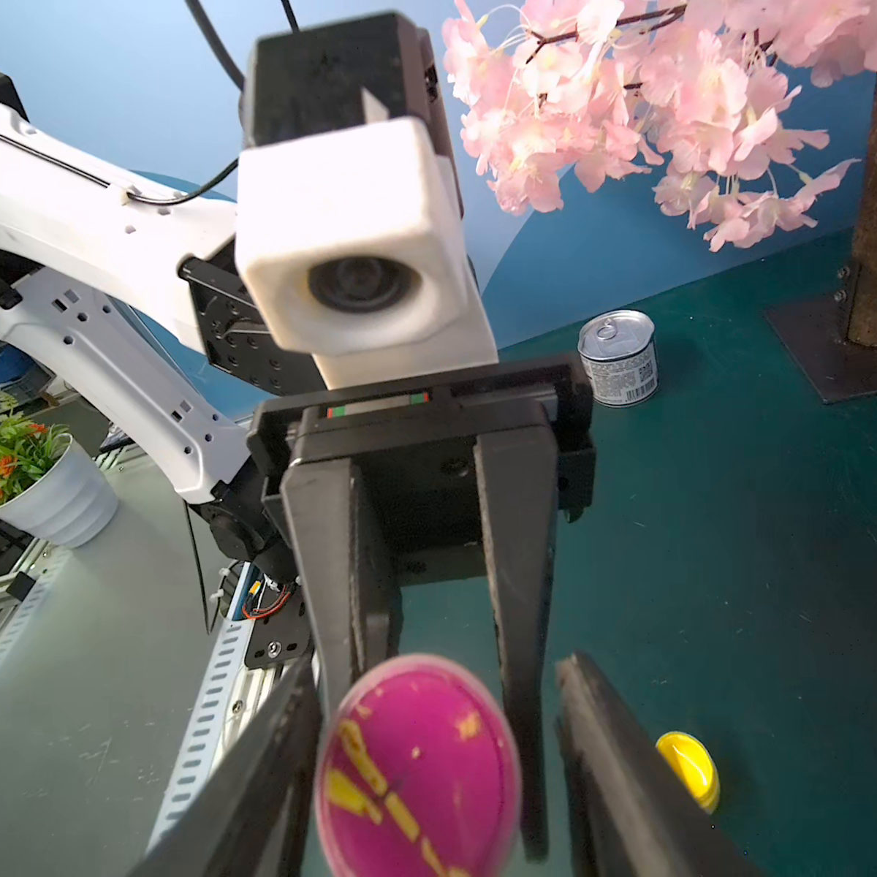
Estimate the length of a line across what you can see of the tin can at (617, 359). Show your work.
True size ≈ 9.8 cm
Endpoints: (614, 311), (621, 406)
Size in pixels = sqrt((621 - 614)^2 + (406 - 311)^2) = 95 px
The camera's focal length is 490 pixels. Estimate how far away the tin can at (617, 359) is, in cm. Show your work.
Depth = focal length * true size / size in pixels = 490 * 9.8 / 95 = 50.5 cm
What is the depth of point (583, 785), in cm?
8.2
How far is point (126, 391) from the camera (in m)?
0.385
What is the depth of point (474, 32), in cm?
31.4
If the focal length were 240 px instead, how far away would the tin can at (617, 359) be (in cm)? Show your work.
Depth = focal length * true size / size in pixels = 240 * 9.8 / 95 = 24.8 cm
